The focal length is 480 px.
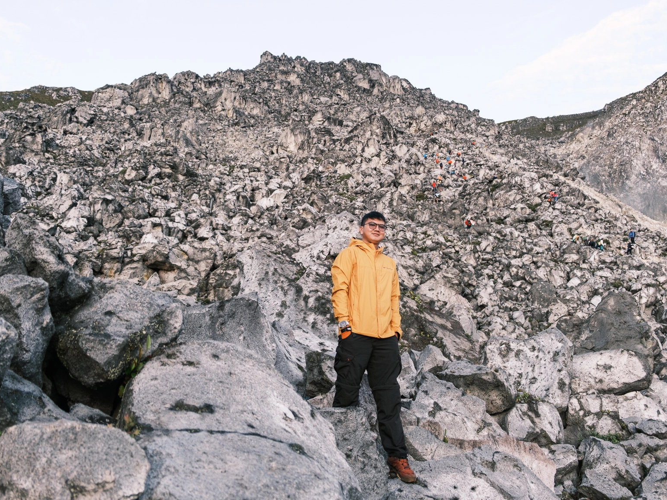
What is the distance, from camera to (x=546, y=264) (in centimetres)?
2464

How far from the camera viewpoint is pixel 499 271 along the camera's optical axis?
24.3 m

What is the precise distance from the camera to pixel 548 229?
1153 inches

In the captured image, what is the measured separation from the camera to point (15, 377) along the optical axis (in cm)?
415

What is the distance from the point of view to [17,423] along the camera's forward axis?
364 cm

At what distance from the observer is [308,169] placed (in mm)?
38557

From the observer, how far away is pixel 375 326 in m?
5.67

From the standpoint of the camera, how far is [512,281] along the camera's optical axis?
23.3 m

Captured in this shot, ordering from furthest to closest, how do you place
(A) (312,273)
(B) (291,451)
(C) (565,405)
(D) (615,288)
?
(D) (615,288)
(A) (312,273)
(C) (565,405)
(B) (291,451)

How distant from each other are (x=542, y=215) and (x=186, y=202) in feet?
74.6

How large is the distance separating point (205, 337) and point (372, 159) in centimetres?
3525

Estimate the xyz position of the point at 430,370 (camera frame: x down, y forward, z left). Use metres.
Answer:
(2.61, 10.37, -2.11)

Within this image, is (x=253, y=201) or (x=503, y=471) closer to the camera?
(x=503, y=471)

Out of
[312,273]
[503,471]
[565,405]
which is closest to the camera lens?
[503,471]

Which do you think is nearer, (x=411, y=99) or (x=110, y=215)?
(x=110, y=215)

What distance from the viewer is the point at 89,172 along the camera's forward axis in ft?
109

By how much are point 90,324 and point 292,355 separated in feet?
12.0

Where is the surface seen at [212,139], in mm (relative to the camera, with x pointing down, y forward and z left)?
(-11160, 48335, 12182)

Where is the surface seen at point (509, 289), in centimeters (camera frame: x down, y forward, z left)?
(187, 2251, -831)

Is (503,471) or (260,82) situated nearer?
(503,471)

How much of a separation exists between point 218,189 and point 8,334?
101ft

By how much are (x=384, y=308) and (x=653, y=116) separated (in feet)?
214

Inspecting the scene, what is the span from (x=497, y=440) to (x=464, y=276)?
1623 centimetres
